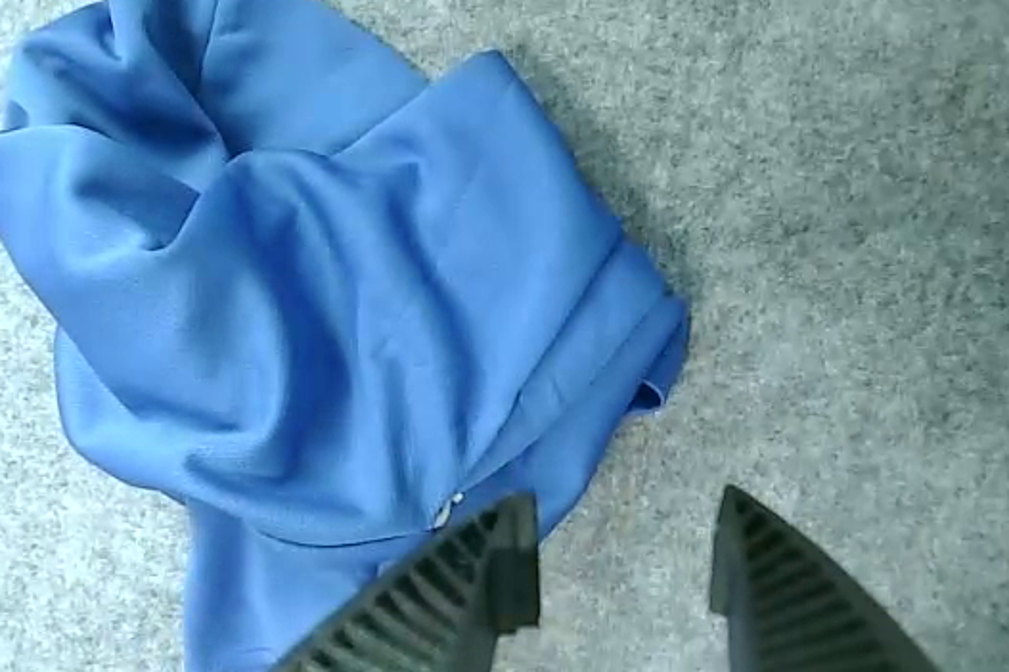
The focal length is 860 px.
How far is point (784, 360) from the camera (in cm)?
24.5
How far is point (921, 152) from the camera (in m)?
0.235
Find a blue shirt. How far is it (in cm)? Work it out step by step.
Location: (345, 293)
Endpoints: (58, 378), (545, 119)
Apparent span = sqrt((545 - 58)^2 + (378 - 119)^2) = 552 px
Real span: about 14.7 cm
Distance from the camera = focal length * real span / apparent span = 860 * 14.7 / 552 = 22.9 cm
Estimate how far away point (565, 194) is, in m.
0.221
